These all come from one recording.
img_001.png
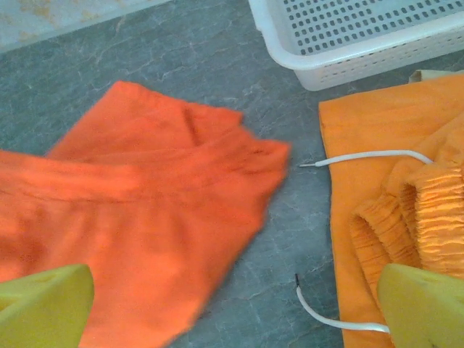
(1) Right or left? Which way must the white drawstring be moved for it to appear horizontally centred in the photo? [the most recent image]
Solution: left
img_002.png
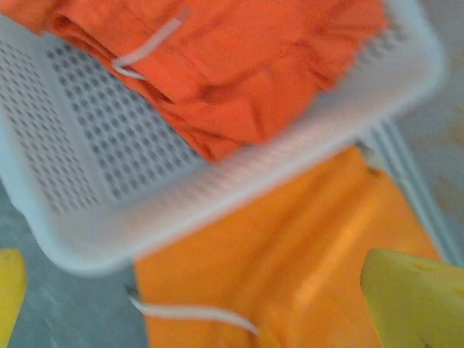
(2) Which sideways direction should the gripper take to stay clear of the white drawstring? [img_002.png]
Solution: right
